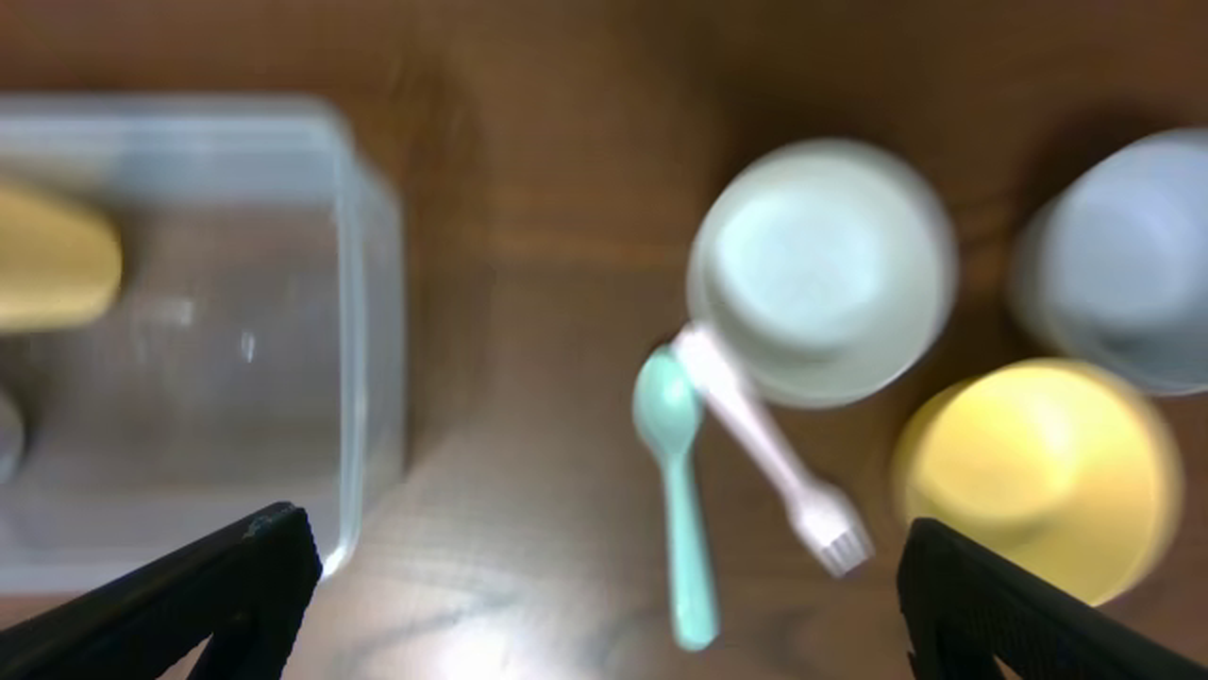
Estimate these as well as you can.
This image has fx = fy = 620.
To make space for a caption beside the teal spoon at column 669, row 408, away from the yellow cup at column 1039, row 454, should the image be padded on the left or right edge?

Left.

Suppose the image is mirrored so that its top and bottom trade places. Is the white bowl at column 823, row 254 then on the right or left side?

Right.

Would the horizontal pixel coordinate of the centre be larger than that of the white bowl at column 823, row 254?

No.

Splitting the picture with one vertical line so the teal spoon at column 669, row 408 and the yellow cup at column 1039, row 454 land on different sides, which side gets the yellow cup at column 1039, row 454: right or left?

Right.

